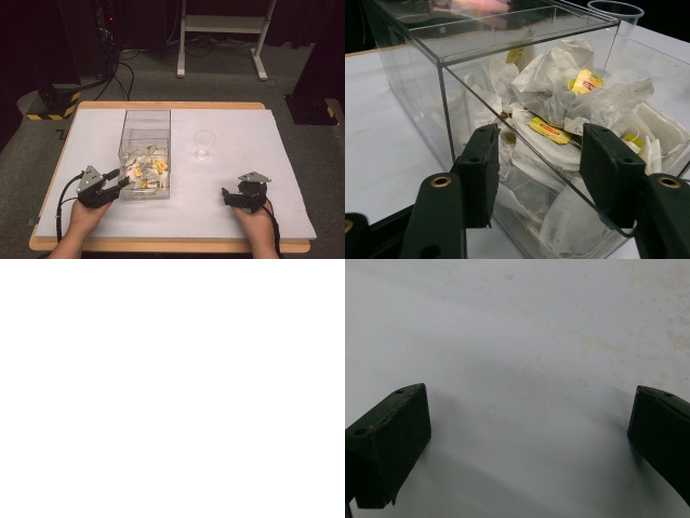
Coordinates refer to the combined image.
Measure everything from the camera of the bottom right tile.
Please report how much more distance separates the camera from the spot at pixel x=597, y=274 than from the spot at pixel x=604, y=374. (in cm) Answer: 3.3 cm
Please report how much more distance separates the camera from the spot at pixel x=442, y=313 than from the spot at pixel x=374, y=506. (in cm) Answer: 6.9 cm
Please report how much more distance separates the camera from the spot at pixel x=515, y=463 than from the spot at pixel x=361, y=491. (in cm) Answer: 3.6 cm
Depth estimate for the bare white bench cover seen at x=524, y=340, please. (in cm) Answer: 12.3 cm
How far off is the spot at pixel x=634, y=387 from whoever took this picture? (in cm) Answer: 11.3 cm
how far between the bare white bench cover seen at x=524, y=340 and the spot at pixel x=597, y=274
(in cm) Answer: 7.1 cm
